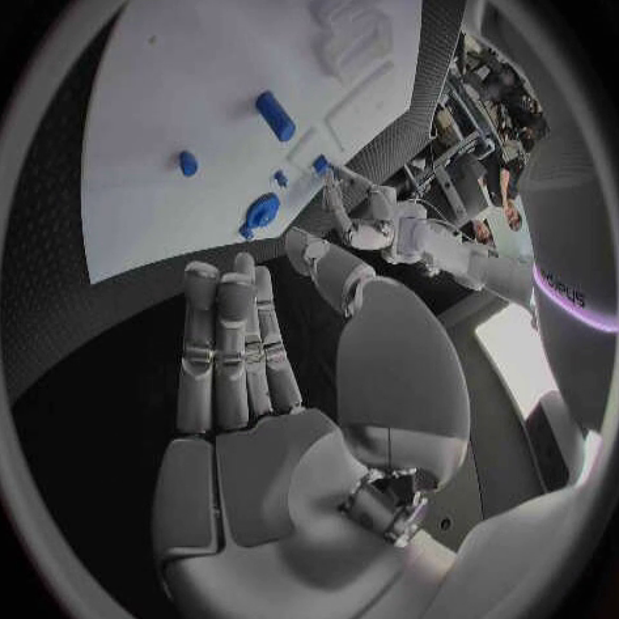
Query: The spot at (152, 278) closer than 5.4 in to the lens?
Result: no
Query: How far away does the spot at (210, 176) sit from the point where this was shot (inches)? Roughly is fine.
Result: 5 in
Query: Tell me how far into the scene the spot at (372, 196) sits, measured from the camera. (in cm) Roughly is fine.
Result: 25 cm
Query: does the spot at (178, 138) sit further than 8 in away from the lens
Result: no
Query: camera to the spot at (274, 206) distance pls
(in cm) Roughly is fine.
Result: 26 cm
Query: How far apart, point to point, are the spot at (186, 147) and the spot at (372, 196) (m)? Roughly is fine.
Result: 0.26 m
